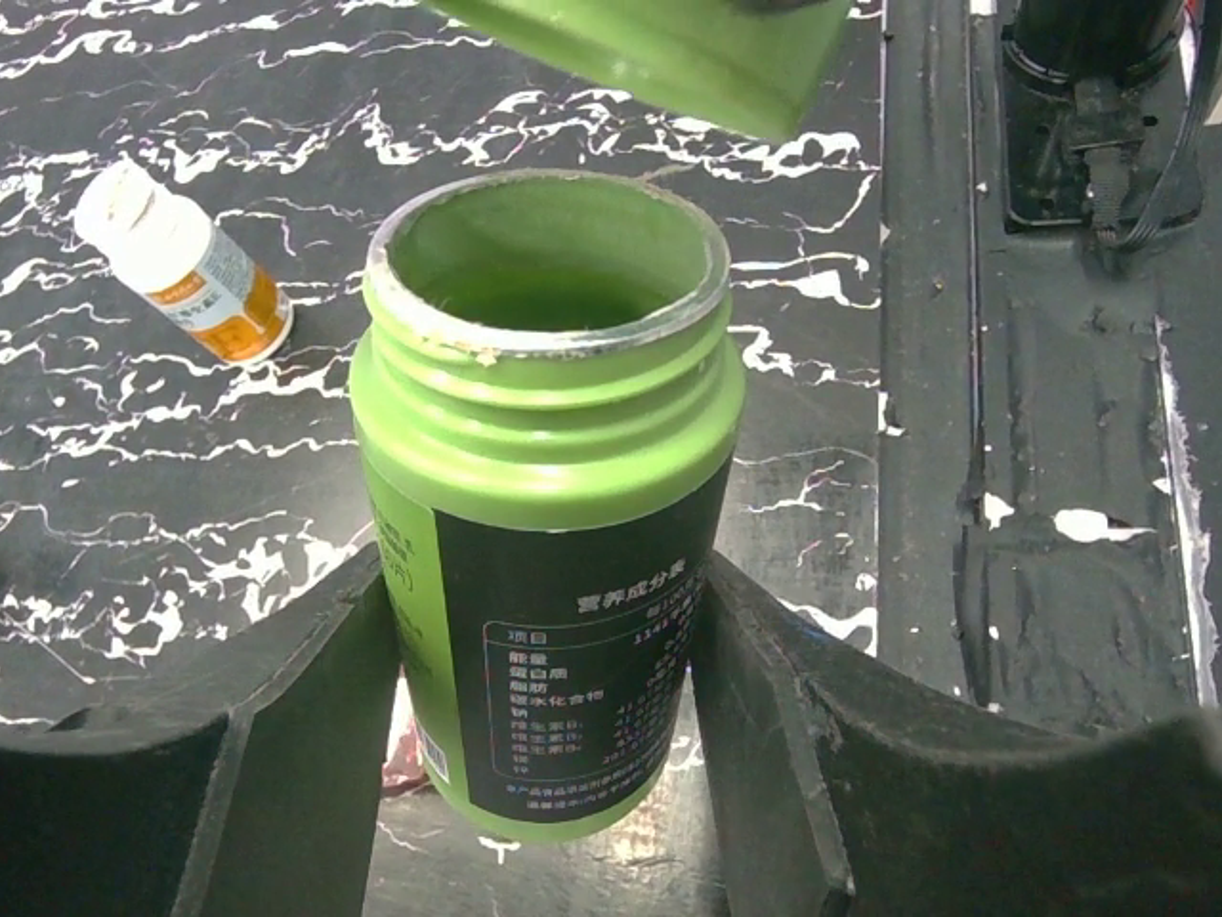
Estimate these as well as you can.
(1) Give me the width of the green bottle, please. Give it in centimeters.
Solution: 4.2 centimeters
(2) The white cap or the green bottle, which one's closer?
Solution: the green bottle
